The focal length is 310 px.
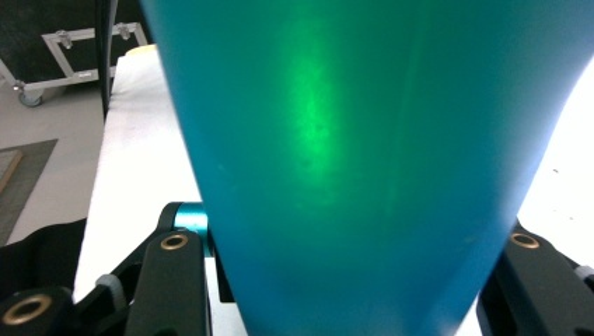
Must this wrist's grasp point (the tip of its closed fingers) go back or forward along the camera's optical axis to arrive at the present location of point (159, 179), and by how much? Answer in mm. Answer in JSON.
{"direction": "forward", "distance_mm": 100}

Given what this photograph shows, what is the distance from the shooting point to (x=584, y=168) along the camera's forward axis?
0.199 m

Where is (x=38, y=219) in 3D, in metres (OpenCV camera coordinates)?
(-0.881, 0.177, 1.031)

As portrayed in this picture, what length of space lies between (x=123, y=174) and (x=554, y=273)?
237mm

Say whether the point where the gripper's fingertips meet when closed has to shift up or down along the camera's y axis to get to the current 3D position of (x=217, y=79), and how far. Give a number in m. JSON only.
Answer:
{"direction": "up", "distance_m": 0.018}

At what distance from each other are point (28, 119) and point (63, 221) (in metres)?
0.883

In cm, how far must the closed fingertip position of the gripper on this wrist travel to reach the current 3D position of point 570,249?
14.5

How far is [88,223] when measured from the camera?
18.7 centimetres

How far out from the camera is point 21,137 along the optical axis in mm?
1410

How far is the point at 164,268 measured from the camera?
64 millimetres

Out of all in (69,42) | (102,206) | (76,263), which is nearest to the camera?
(102,206)

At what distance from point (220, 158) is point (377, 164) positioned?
24 mm

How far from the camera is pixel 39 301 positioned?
0.057 metres

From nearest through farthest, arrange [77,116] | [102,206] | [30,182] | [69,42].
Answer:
[102,206] < [30,182] < [69,42] < [77,116]

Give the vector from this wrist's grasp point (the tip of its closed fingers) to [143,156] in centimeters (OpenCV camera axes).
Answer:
(-12.6, -1.5, 12.1)

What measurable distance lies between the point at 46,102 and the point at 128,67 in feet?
5.790

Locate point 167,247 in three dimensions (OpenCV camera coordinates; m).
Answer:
(-0.030, 0.019, 0.071)

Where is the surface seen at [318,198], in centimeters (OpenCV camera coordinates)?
(0.3, 0.5, 4.7)

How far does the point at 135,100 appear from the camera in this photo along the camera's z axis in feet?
0.981

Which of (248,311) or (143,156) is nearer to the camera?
(248,311)

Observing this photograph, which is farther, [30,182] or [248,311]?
[30,182]

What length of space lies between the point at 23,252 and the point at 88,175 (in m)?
1.101

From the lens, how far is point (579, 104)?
25.5 cm

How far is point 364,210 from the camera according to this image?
48 mm

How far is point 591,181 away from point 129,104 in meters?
0.369

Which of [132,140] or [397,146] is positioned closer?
[397,146]

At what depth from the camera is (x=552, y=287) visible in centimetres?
6.1
